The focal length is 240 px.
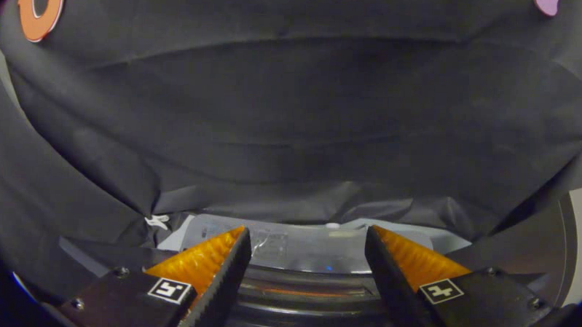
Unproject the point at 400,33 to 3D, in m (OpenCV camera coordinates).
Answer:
(0.155, -0.211, 0.259)

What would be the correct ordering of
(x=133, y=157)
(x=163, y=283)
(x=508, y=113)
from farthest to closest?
(x=133, y=157)
(x=508, y=113)
(x=163, y=283)

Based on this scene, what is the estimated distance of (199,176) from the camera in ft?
2.29

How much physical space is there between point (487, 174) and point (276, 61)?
65.8 centimetres

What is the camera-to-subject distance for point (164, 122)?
49.0 cm

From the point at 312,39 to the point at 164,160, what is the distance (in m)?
0.57

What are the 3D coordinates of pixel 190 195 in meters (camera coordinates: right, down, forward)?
(-0.380, 0.145, 0.823)

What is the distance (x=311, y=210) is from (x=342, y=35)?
0.64 m

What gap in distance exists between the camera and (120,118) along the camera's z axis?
48.4 centimetres

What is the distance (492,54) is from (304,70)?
34.3 cm

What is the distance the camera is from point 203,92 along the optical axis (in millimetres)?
404

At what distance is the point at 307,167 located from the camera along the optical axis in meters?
0.60

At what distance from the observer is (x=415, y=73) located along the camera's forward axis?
32.1cm

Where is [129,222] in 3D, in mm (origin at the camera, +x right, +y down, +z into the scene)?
(-788, 350, 898)

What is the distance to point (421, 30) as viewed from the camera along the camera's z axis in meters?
0.25

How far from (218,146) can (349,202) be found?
0.46 m

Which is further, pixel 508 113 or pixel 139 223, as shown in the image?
pixel 139 223

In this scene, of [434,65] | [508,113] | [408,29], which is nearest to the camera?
[408,29]

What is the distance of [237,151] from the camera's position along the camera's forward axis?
56.1cm

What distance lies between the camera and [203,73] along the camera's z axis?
362 millimetres

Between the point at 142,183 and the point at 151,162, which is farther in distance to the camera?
the point at 142,183

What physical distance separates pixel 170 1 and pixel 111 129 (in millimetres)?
488

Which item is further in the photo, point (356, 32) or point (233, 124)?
point (233, 124)
